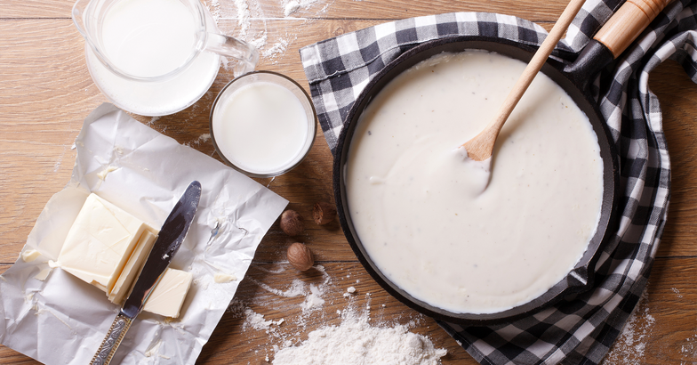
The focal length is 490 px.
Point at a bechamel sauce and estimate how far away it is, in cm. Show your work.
Location: (452, 197)
Endpoints: (374, 99), (572, 268)
Apparent size = √((572 - 374)² + (268 - 99)²) = 260 px
Physical size ≈ 21.1 cm
Distance = focal length · physical size / apparent size = 490 · 21.1 / 260 = 39.8 cm
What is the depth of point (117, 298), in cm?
43.7
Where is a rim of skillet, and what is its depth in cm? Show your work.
Location: (583, 102)
Endpoints: (380, 70), (591, 287)
Apparent size = √((591 - 380)² + (287 - 70)²) = 303 px
Physical size ≈ 24.0 cm
Distance = focal length · physical size / apparent size = 490 · 24.0 / 303 = 38.8 cm
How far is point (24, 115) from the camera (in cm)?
46.3
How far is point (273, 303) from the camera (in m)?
0.466
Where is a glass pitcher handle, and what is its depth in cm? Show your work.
Location: (234, 52)
Endpoints: (207, 36), (256, 65)
Apparent size = √((256 - 207)² + (65 - 36)²) = 57 px
Physical size ≈ 4.8 cm
Distance = focal length · physical size / apparent size = 490 · 4.8 / 57 = 41.3 cm
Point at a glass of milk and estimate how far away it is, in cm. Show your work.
Location: (263, 124)
Endpoints: (211, 126), (316, 122)
Apparent size = √((316 - 211)² + (126 - 122)²) = 105 px
Physical size ≈ 9.5 cm
Distance = focal length · physical size / apparent size = 490 · 9.5 / 105 = 44.3 cm
